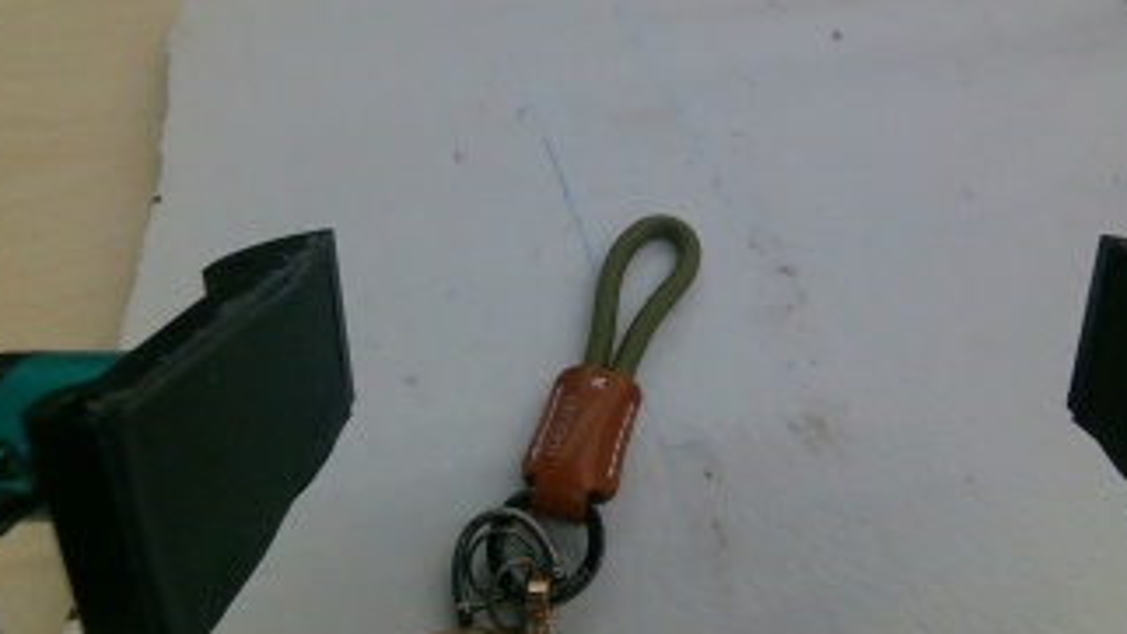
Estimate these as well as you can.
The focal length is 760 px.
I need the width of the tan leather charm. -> Roughly 0.9 inches.
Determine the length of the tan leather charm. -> Estimated 1.5 inches.
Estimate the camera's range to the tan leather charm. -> That's 7.4 inches.
